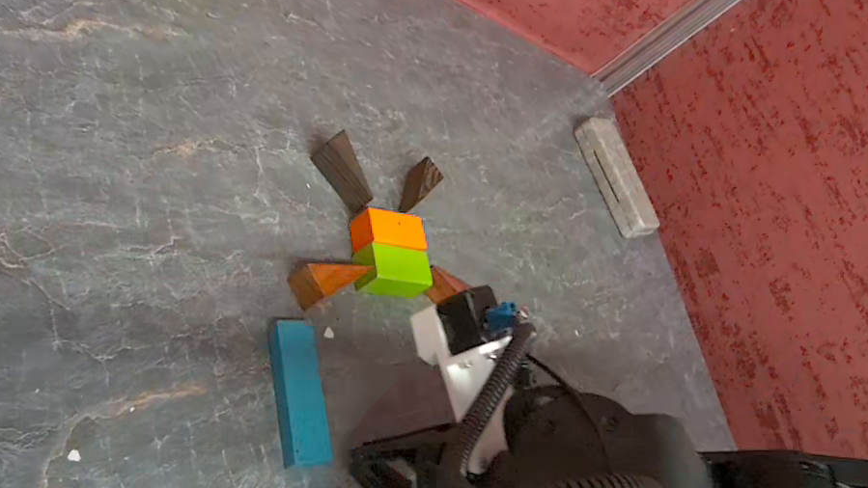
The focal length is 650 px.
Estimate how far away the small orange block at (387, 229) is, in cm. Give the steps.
True span: about 6.5 cm
Edges: (350, 232), (423, 227)
Apparent span = sqrt((423 - 350)^2 + (232 - 227)^2) = 73 px
Distance from the camera = focal length * true span / apparent span = 650 * 6.5 / 73 = 57.9 cm
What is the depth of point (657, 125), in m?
1.048
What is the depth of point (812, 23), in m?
0.891
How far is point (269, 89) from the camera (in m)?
0.576
